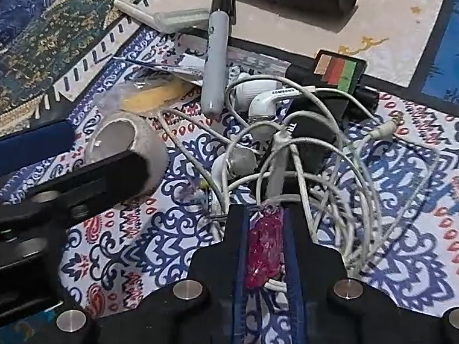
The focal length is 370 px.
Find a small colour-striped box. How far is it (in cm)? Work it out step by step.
Position in the image: (340, 71)
Edges: (313, 65), (361, 77)
Apparent size = √((361 − 313)² + (77 − 65)²) = 49 px
Physical size ≈ 2.3 cm
Depth = focal length × physical size ÷ apparent size = 370 × 2.3 ÷ 49 = 17.4 cm
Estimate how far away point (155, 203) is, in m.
0.172
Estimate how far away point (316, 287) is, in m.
0.079
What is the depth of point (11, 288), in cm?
7.6
